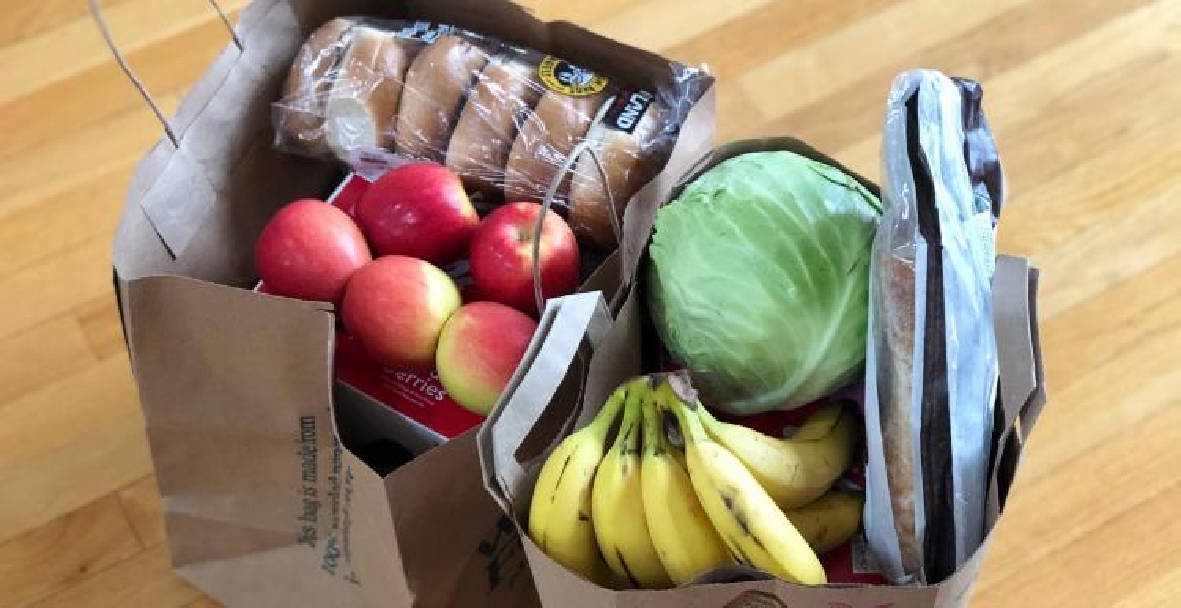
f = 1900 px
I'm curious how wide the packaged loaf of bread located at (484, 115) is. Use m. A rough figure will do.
0.1 meters
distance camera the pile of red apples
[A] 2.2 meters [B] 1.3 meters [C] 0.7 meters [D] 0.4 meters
[B]
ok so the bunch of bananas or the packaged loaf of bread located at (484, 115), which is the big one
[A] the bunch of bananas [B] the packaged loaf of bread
[B]
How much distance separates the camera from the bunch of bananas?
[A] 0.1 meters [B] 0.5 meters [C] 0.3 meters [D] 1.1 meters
[D]
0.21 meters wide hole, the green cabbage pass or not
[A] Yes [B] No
[A]
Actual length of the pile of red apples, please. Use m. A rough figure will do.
0.2 meters
